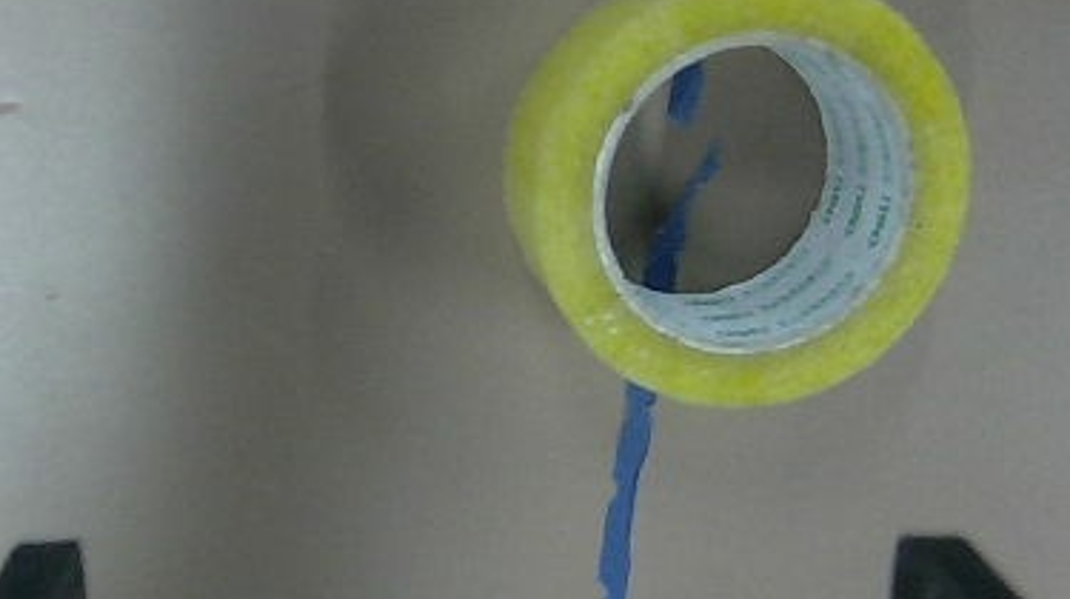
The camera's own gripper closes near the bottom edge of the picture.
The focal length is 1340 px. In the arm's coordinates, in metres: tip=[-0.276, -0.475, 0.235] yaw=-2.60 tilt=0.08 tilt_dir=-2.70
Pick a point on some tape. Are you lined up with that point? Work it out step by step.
Tape: pixel (768, 340)
Where the gripper would land: (385, 217)
Offset right in the image ≈ 0.103 m
Offset up in the image ≈ -0.032 m
Image right, in the arm's axes = (cos(yaw), sin(yaw)) = (cos(-2.60), sin(-2.60)) = (-0.857, -0.516)
Image up, in the arm's axes = (-sin(yaw), cos(yaw)) = (0.516, -0.857)
Move = offset right × image right + offset up × image up = 0.103 × (-0.857, -0.516) + (-0.032) × (0.516, -0.857) = (-0.105, -0.026) m
Goal = tip + move = (-0.276, -0.475) + (-0.105, -0.026) = (-0.381, -0.501) m
Distance to move = √((-0.105)² + (-0.026)²) = 0.108 m
Lined up (within 0.02 m)? 0.108 ≥ 0.02, so no
